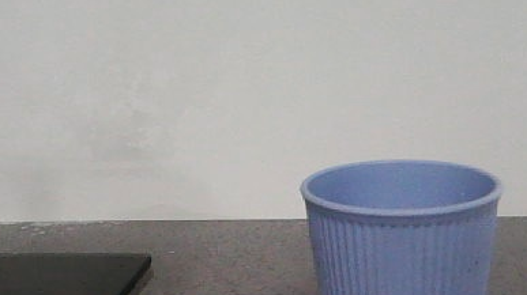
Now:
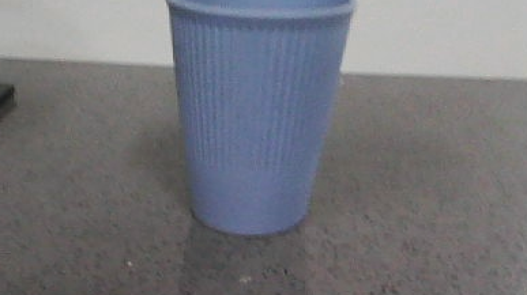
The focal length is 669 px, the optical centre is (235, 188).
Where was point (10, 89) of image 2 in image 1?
[147, 260]
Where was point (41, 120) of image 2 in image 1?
[177, 292]
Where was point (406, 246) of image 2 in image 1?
out of view
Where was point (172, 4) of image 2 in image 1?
[308, 200]
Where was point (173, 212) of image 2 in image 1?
out of view
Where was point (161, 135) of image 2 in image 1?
out of view
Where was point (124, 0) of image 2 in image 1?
[251, 162]
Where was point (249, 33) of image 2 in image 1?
[395, 235]
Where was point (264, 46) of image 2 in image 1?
[412, 248]
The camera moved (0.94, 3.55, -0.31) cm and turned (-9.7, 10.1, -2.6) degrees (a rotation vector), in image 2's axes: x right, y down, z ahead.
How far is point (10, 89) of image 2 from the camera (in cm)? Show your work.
In image 1: (147, 260)
Lens distortion: small
With the camera's turn undone = (147, 260) rotated by (9.7, -10.1, 2.6) degrees = (22, 140)
Parallax in y = 140 - 89 = 51 px
Pixels from centre = 140 - 188 = -48 px
Depth = (focal length × move down - pixels from centre × move ahead) / parallax = (669 × 3.55 - (-48) × (-0.31)) / 51 = (2374.95 - 14.88) / 51 = 2360.07 / 51 = 46.3 cm
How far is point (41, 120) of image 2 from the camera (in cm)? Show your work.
In image 1: (177, 292)
Lens distortion: small
With the camera's turn undone = (177, 292) rotated by (9.7, -10.1, 2.6) degrees = (54, 174)
Parallax in y = 174 - 120 = 54 px
Pixels from centre = 174 - 188 = -14 px
Depth = (focal length × move down - pixels from centre × move ahead) / parallax = (669 × 3.55 - (-14) × (-0.31)) / 54 = (2374.95 - 4.34) / 54 = 2370.61 / 54 = 43.9 cm
